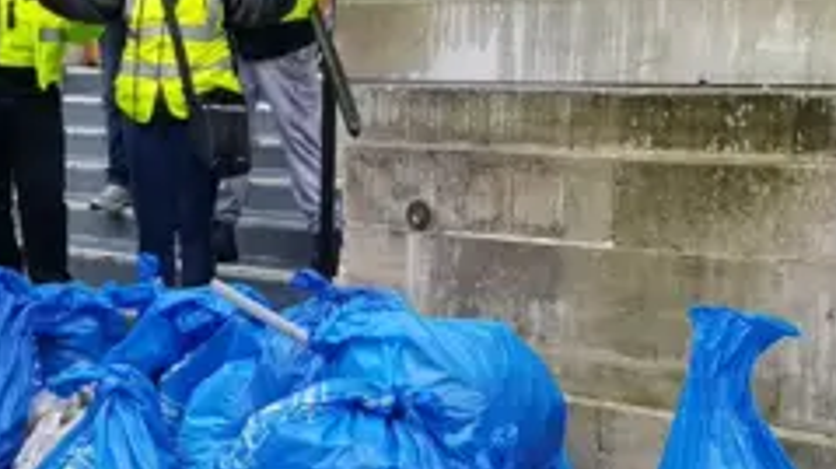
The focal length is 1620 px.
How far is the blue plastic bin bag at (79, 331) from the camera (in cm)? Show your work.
Endpoints: (30, 321), (129, 321)
Physical span ≈ 30.3 cm
Span in the image = 129 - 30 = 99 px
Distance = focal length * physical span / span in the image = 1620 * 30.3 / 99 = 495.8 cm
